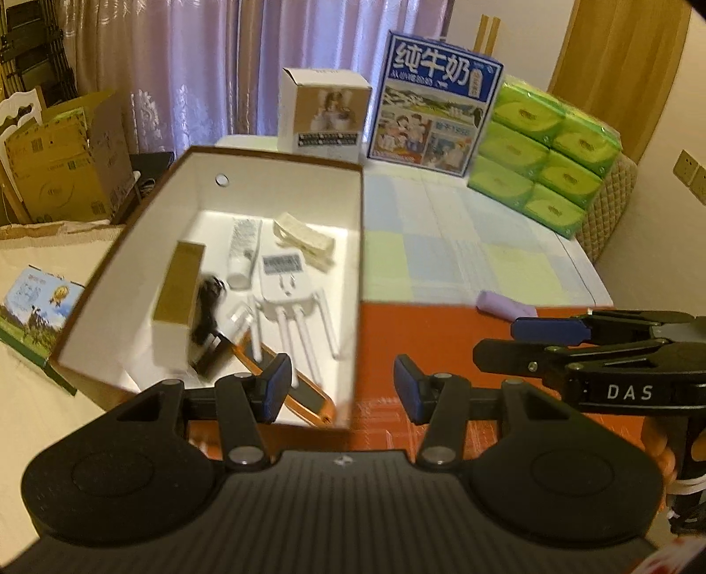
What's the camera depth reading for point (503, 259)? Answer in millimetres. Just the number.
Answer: 516
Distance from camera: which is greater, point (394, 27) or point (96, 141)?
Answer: point (394, 27)
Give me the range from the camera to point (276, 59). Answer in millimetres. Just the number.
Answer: 1182
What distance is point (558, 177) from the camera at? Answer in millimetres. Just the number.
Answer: 528
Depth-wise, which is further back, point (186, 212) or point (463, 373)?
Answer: point (186, 212)
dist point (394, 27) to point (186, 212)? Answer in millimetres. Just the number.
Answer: 1264
